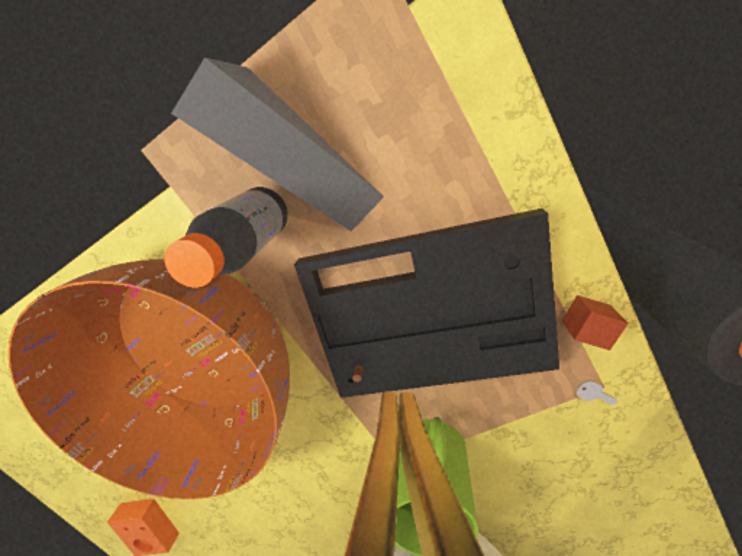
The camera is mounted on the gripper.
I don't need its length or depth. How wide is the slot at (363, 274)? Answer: approx. 0.025 m
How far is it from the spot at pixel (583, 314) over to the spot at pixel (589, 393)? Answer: approx. 0.104 m
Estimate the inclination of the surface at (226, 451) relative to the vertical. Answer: approx. 12°
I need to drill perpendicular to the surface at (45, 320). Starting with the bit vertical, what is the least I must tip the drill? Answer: approx. 85°
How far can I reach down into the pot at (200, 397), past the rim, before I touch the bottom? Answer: approx. 0.093 m
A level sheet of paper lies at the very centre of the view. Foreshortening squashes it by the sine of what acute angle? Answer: approx. 65°
